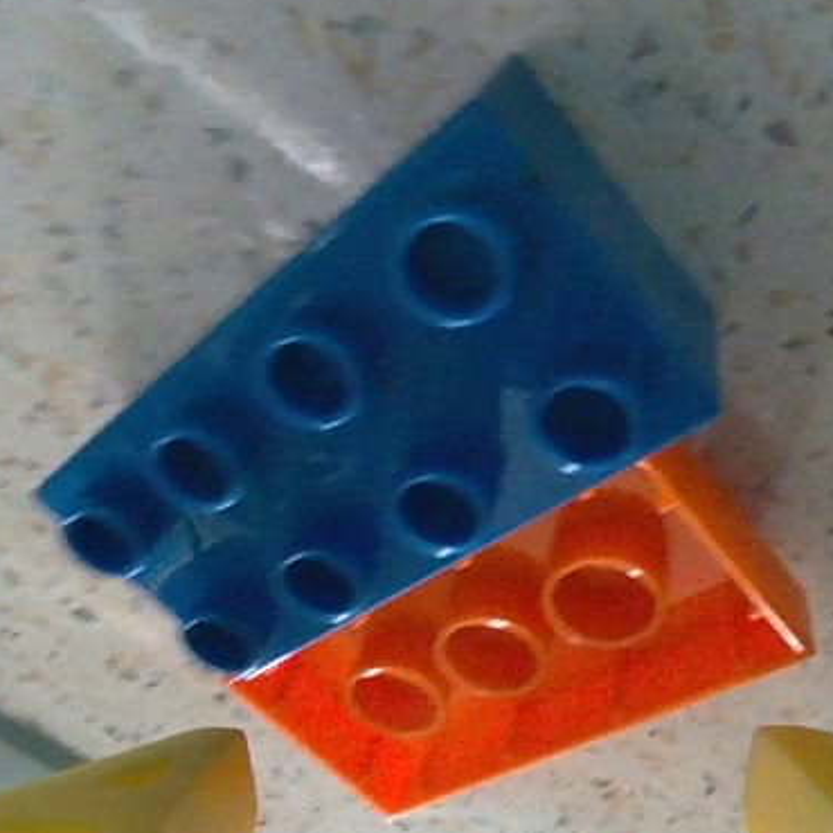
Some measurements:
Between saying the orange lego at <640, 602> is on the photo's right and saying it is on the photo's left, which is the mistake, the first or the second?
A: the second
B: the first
A: the second
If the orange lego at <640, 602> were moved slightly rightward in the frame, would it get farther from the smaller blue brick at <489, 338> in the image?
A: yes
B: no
A: yes
